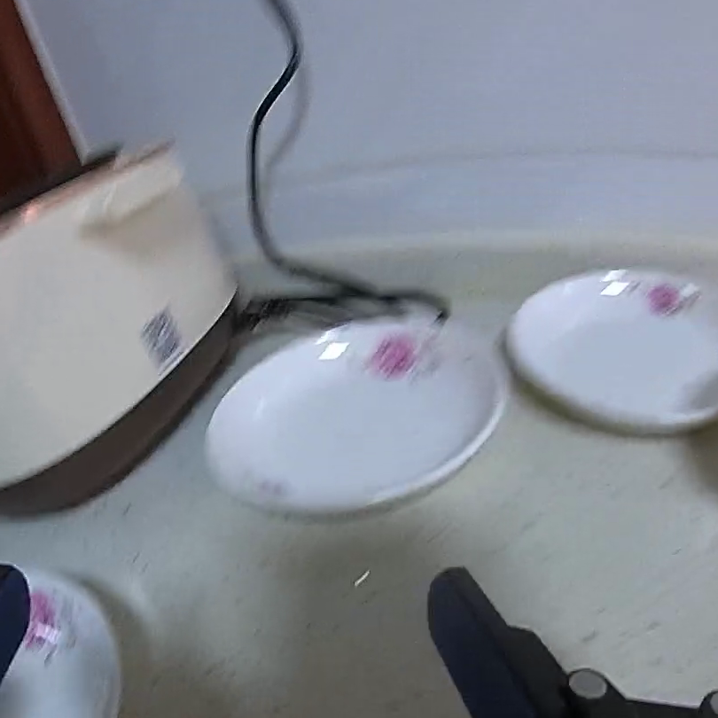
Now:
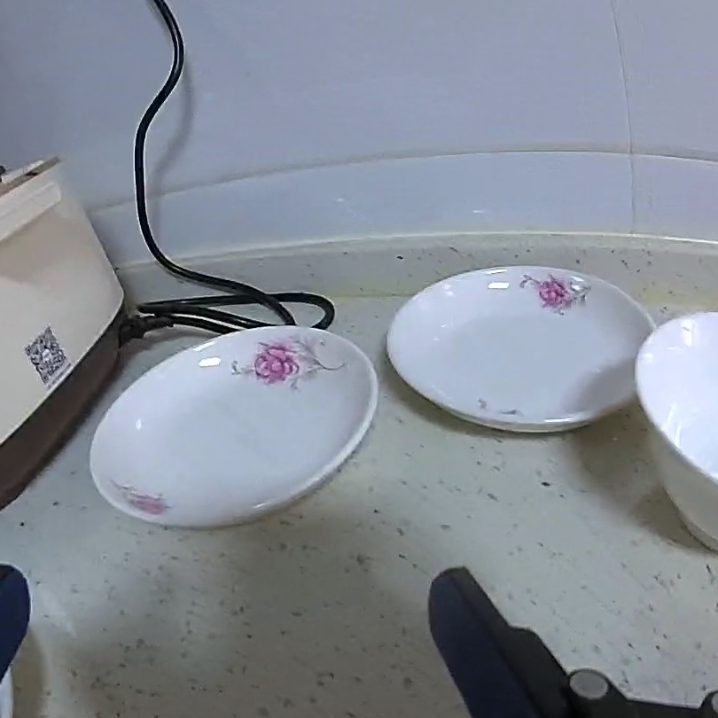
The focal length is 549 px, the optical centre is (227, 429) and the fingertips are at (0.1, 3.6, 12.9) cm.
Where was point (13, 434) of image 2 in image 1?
[124, 416]
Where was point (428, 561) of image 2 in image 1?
[549, 556]
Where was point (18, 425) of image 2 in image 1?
[129, 407]
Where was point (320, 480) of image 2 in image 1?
[447, 471]
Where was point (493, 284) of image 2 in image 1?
[608, 287]
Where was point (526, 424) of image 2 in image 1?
[647, 423]
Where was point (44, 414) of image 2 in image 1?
[156, 397]
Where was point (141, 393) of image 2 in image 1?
[259, 380]
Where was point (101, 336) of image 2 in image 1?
[215, 323]
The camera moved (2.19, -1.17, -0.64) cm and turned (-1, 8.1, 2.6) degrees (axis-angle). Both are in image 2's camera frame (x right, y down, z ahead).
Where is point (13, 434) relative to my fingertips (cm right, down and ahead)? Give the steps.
Same point in image 1: (124, 416)
Lens distortion: too large to triangulate
Depth ≈ 29.0 cm
Right of the camera ≈ -11.9 cm
Down from the camera ≈ 0.3 cm
From the fingertips = (right, down, depth) − fingertips = (-11.9, 0.3, 29.0) − (0.1, 3.6, 12.9) = (-12.0, -3.3, 16.1) cm
If I closed now, would that point be between the fingertips? no
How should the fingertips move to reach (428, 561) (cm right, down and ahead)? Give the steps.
Same point in image 1: (549, 556)
Lens distortion: too large to triangulate
Depth ≈ 19.9 cm
Right of the camera ≈ 7.8 cm
Down from the camera ≈ 5.1 cm
From the fingertips = (right, down, depth) − fingertips = (7.8, 5.1, 19.9) − (0.1, 3.6, 12.9) = (7.7, 1.5, 7.0) cm
If I closed now, would that point be between the fingertips? no
